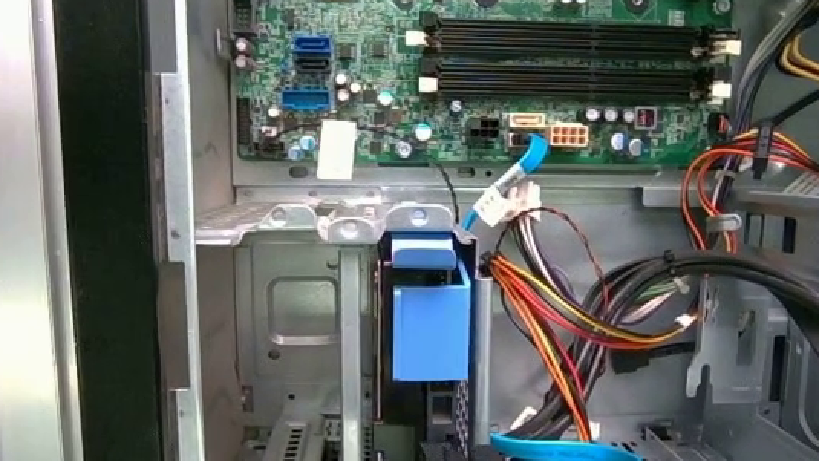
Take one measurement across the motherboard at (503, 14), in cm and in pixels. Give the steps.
Physical size ≈ 24.1 cm
Edges: (231, 14), (730, 14)
Size in the image = 730 − 231 = 499 px
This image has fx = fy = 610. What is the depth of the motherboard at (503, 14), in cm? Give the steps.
Depth = focal length × physical size ÷ size in the image = 610 × 24.1 ÷ 499 = 29.5 cm
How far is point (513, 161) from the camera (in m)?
0.30
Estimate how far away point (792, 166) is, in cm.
28.0
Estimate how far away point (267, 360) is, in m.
0.32
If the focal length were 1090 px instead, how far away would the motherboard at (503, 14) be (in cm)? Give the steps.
Depth = focal length × physical size ÷ size in the image = 1090 × 24.1 ÷ 499 = 52.6 cm
